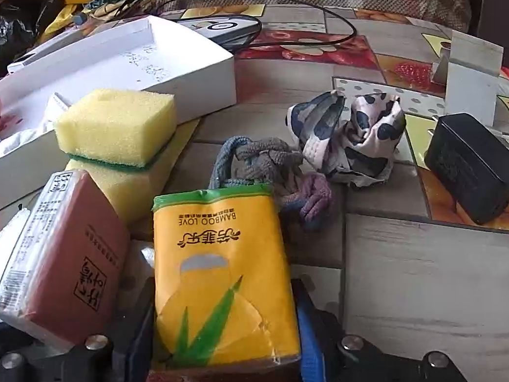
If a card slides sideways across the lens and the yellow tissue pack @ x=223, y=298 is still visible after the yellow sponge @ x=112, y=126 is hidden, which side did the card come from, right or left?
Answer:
Left.
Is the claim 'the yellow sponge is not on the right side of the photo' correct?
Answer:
Yes.
